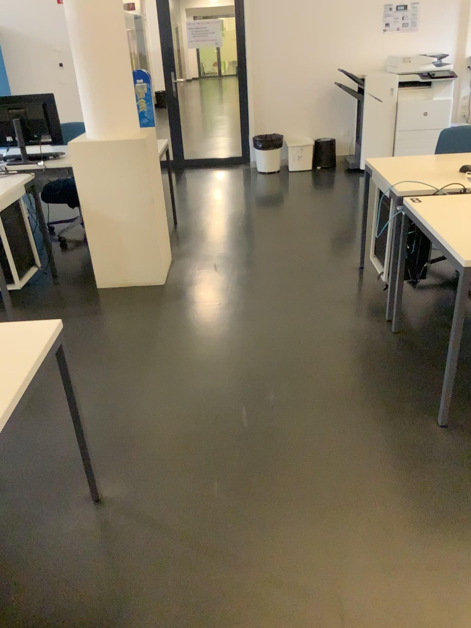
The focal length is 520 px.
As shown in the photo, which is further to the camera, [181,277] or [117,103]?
[181,277]

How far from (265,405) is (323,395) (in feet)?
0.90

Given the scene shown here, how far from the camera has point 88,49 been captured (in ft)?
9.84

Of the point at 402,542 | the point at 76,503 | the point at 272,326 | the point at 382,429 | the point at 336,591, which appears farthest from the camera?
the point at 272,326

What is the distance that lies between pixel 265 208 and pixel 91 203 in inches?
80.6

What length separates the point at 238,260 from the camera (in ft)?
12.7

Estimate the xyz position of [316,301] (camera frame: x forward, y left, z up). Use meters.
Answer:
(3.21, -0.50, 0.03)

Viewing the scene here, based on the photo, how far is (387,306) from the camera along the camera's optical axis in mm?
2869

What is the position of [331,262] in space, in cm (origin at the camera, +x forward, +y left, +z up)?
(376, -69, 32)

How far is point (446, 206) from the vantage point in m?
2.38

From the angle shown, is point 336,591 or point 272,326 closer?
point 336,591

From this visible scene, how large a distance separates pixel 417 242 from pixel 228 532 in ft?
5.87

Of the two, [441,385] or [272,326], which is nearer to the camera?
[441,385]

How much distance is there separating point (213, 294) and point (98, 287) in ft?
2.67

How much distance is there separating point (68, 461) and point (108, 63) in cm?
227

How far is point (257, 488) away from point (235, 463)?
0.15 meters

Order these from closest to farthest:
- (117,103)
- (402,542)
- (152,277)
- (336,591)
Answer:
(336,591)
(402,542)
(117,103)
(152,277)

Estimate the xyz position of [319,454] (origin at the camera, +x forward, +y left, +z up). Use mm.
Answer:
(2037, -328, -570)

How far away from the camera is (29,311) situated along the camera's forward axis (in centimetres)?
329

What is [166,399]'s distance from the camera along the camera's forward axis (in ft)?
7.89

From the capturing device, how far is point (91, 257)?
3.53 m

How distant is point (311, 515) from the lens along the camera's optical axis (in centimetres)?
177

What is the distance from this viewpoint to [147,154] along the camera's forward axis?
3.23 metres
